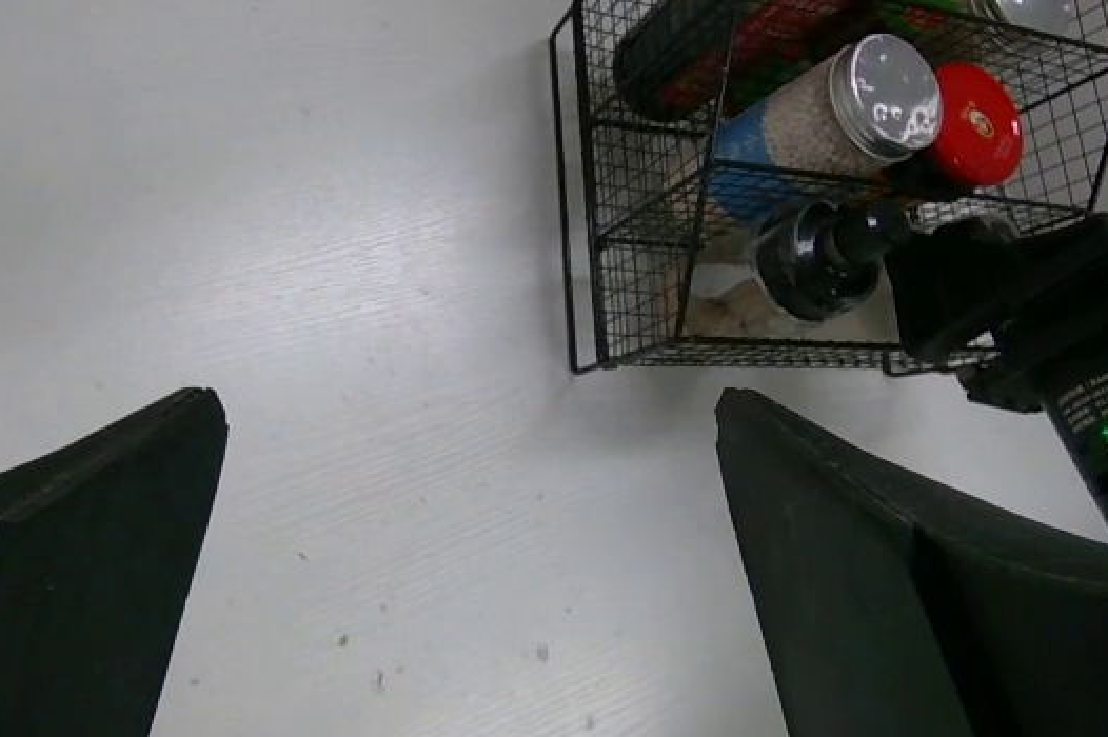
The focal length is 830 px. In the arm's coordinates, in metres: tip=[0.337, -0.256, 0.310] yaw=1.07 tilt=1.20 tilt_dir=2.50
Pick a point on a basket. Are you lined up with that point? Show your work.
Basket: pixel (632, 171)
Going straight down, the gripper lands at: (285, 502)
Offset right in the picture ≈ 0.201 m
Offset up in the picture ≈ 0.210 m
Picture right, in the arm's axes = (cos(yaw), sin(yaw)) = (cos(1.07), sin(1.07)) = (0.480, 0.877)
Picture up, in the arm's axes = (-sin(yaw), cos(yaw)) = (-0.877, 0.480)
Move = offset right × picture right + offset up × picture up = 0.201 × (0.480, 0.877) + 0.210 × (-0.877, 0.480) = (-0.088, 0.277) m
Target = tip + move = (0.337, -0.256) + (-0.088, 0.277) = (0.249, 0.021) m
Distance to move = √((-0.088)² + 0.277²) = 0.291 m
Lined up (within 0.02 m)? 0.291 ≥ 0.02, so no
